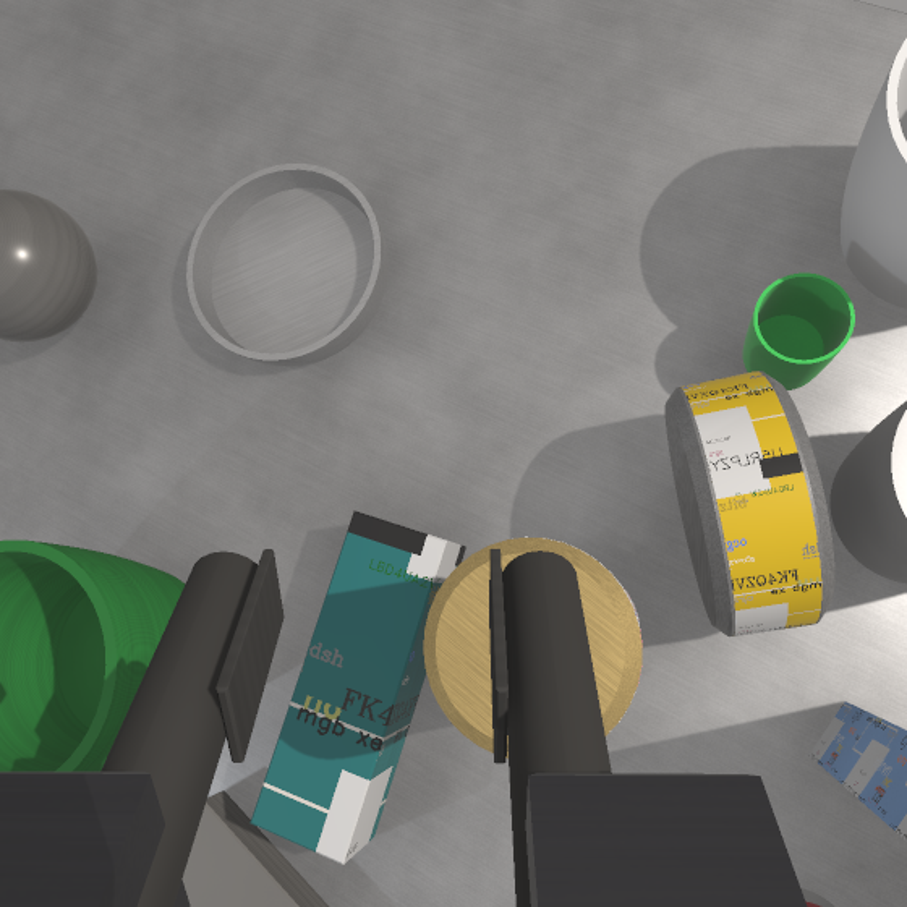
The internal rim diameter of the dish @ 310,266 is 0.084 metres.
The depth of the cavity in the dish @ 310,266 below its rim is 0.014 metres.
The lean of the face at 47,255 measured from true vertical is 27 deg.
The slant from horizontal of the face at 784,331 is 0 deg.
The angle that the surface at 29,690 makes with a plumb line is 7 deg.
